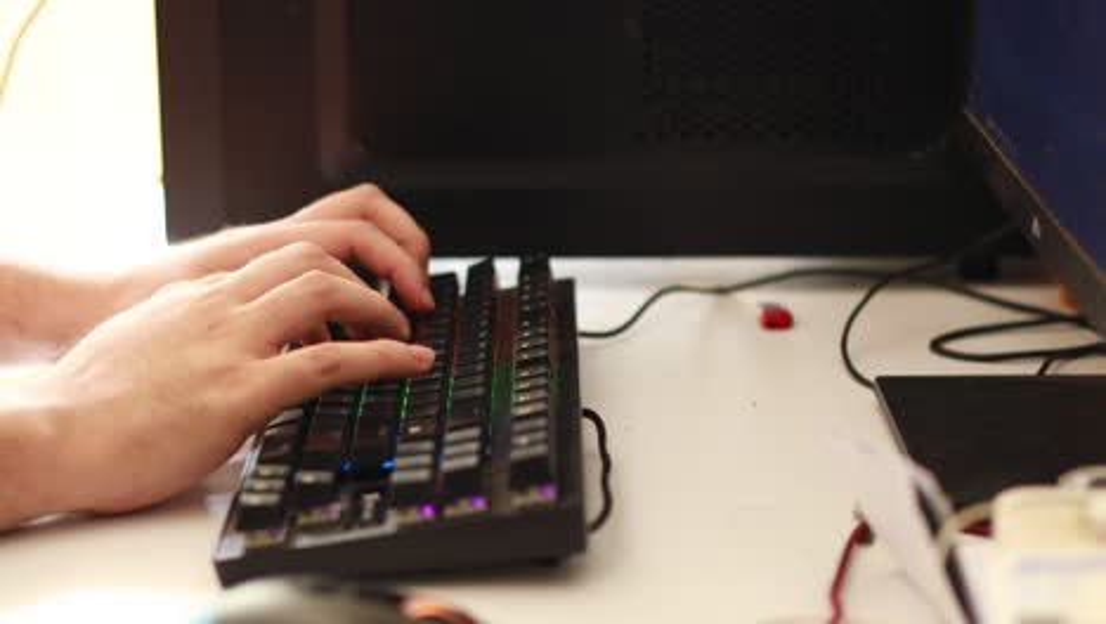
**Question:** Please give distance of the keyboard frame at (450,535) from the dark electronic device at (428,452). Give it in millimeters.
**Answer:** approximately 65 millimetres

